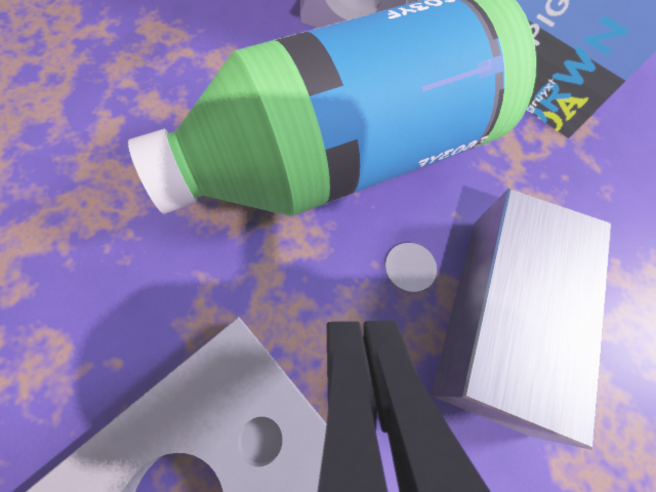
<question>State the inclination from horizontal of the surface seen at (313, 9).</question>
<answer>about 90°</answer>
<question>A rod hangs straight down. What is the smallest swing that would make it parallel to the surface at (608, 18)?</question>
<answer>about 30°</answer>
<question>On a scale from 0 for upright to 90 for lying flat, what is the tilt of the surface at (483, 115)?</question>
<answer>about 21°</answer>
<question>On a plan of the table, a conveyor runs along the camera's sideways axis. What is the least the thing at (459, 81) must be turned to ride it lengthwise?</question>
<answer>about 24°</answer>
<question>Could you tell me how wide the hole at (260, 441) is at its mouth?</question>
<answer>about 1.6 cm</answer>
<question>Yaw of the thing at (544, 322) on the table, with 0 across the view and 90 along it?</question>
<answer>about 69°</answer>
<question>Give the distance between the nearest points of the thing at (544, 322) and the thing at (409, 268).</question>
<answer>about 1.1 cm</answer>
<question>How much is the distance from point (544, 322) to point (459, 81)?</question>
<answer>about 9.1 cm</answer>
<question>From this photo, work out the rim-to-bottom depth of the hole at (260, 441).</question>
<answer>about 0.7 cm</answer>
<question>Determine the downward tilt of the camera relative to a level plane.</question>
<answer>about 68°</answer>
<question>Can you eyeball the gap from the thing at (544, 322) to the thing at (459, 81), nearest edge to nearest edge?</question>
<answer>about 2.6 cm</answer>
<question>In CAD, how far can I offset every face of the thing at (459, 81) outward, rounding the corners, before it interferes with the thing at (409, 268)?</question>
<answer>about 3.0 cm</answer>
